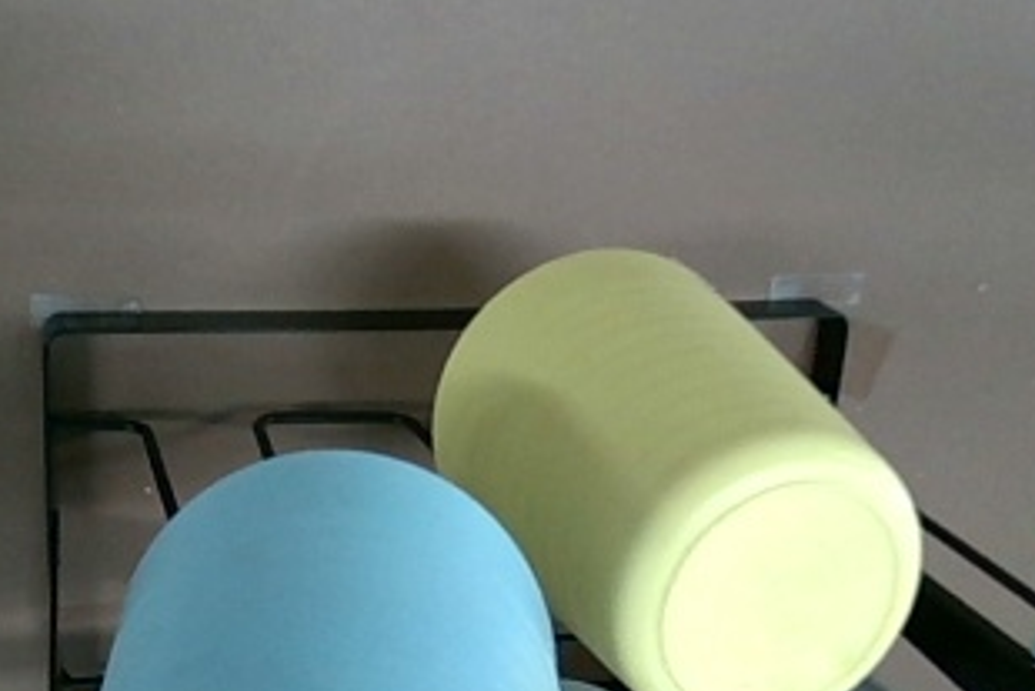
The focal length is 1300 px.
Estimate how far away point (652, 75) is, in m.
0.355
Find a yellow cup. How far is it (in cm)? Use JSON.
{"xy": [699, 509], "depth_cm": 21.3}
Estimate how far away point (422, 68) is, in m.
0.338
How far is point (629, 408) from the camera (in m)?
0.232
